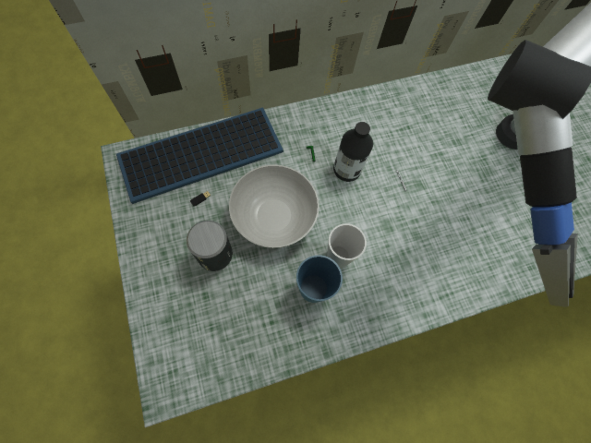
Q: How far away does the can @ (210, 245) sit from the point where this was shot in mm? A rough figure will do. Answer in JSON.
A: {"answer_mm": 683}
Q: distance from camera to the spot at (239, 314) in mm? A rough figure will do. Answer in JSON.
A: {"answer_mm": 750}
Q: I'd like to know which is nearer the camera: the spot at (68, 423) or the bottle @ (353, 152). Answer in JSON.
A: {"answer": "bottle @ (353, 152)"}
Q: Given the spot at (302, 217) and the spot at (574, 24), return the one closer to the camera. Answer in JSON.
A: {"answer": "spot at (574, 24)"}
